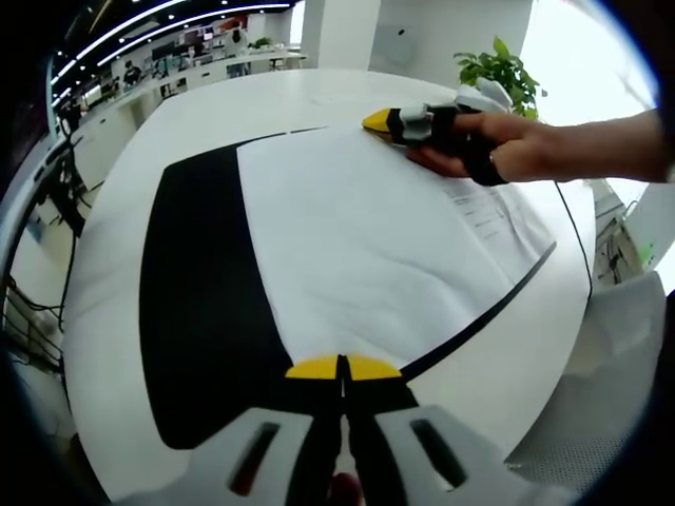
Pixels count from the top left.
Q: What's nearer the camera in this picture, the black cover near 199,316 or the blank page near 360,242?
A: The black cover.
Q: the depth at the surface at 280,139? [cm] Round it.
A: Approximately 26 cm.
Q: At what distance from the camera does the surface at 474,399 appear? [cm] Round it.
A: Approximately 11 cm.
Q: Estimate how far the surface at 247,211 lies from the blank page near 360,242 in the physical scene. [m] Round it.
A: Approximately 0.10 m.
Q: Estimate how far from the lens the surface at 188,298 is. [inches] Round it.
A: Approximately 5 in.
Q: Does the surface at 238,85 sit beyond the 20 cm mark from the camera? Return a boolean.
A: True
